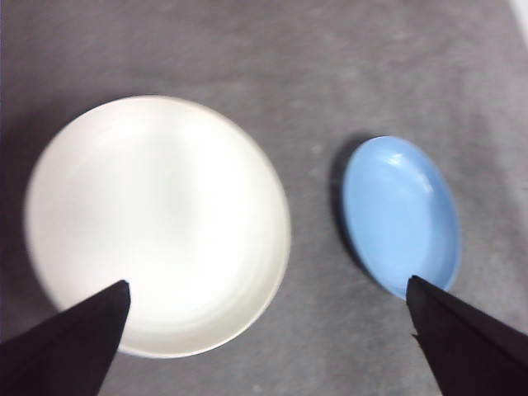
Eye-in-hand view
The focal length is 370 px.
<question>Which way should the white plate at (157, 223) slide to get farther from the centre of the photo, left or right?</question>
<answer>left</answer>
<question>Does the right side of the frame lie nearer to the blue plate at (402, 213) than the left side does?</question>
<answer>yes</answer>
